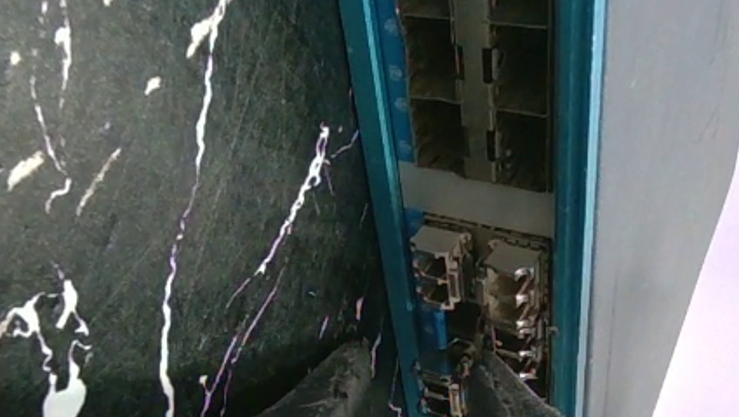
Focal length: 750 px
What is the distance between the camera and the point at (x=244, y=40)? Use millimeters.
107 millimeters.

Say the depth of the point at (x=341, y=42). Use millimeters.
128 millimeters.

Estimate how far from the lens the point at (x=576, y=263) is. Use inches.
5.0 inches.

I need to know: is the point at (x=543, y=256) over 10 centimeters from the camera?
Yes.

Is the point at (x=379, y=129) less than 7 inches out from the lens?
Yes.

